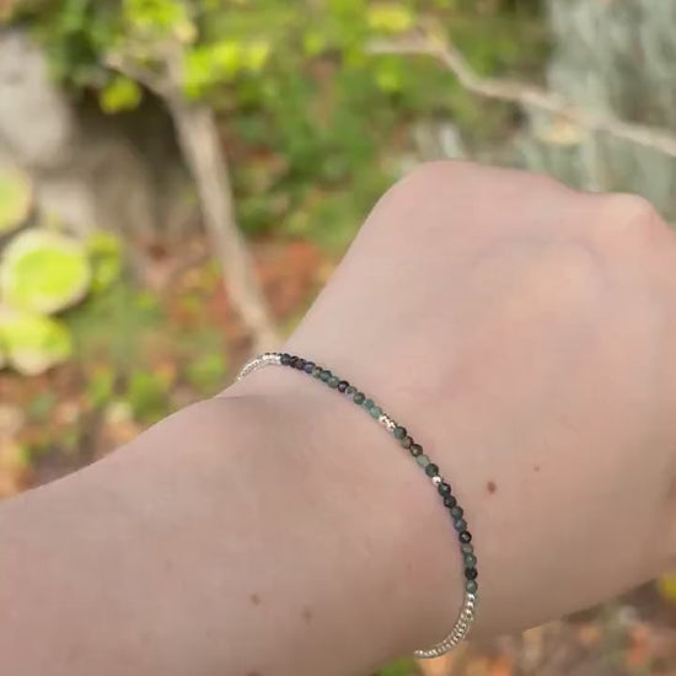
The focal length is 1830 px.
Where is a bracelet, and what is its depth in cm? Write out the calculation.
Position in the image: (422, 462)
Edges: (289, 354), (473, 620)
Size in the image = sqrt((473 - 289)**2 + (620 - 354)**2) = 323 px
Actual size ~ 5.3 cm
Distance from the camera = focal length * actual size / size in the image = 1830 * 5.3 / 323 = 30.0 cm
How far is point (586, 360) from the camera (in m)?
0.312
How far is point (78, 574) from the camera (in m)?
0.266
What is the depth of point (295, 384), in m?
0.307
